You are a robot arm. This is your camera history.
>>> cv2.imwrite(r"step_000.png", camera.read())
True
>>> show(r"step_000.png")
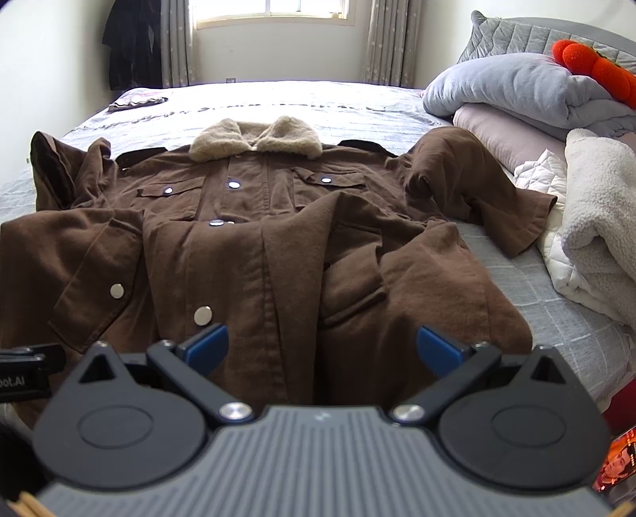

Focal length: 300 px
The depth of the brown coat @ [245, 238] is 23.4 centimetres.
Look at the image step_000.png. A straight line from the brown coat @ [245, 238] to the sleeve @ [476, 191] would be 40.1 centimetres long.
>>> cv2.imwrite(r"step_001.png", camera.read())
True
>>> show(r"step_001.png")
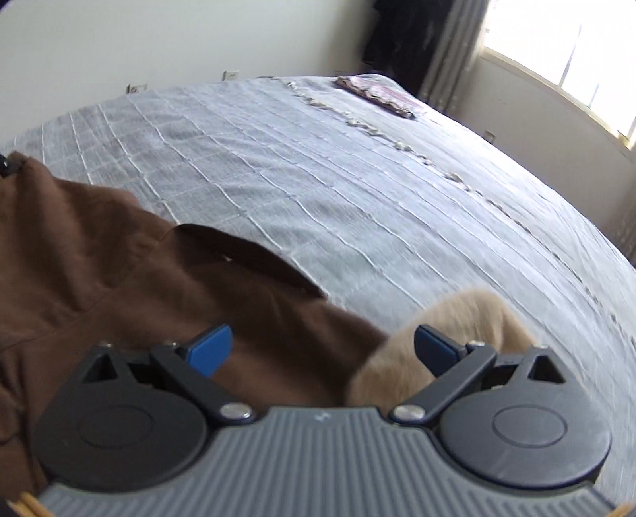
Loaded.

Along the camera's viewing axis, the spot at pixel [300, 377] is 18.6 centimetres out.
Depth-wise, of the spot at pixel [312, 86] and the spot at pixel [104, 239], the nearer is the spot at pixel [104, 239].
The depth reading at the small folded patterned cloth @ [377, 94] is 87.1 centimetres.
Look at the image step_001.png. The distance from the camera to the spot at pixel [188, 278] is 21.5 centimetres.
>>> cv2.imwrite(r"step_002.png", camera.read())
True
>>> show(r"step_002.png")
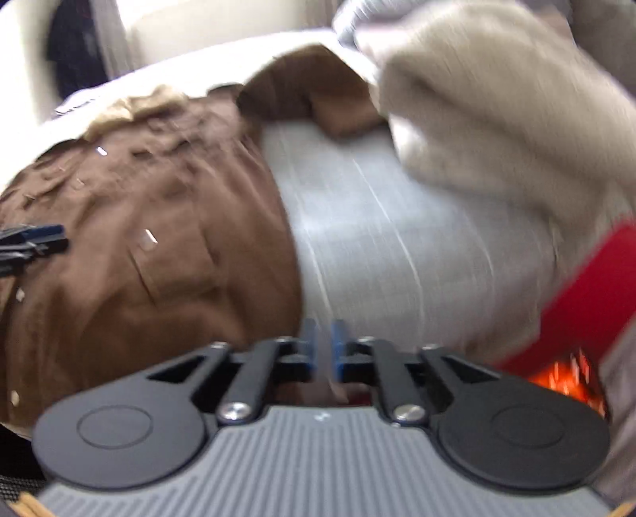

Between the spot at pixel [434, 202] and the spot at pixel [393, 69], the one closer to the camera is the spot at pixel [393, 69].
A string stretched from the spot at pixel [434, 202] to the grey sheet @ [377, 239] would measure 7.5 centimetres.
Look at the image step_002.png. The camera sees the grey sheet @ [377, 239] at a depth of 22.7 centimetres.
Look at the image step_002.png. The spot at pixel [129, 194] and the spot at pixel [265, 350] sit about 28.5 centimetres from each other.
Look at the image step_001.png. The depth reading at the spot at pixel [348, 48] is 163.7 centimetres.
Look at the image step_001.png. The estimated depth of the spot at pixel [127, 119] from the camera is 39.4 centimetres.
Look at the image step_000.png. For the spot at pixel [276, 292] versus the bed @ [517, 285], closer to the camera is the spot at pixel [276, 292].
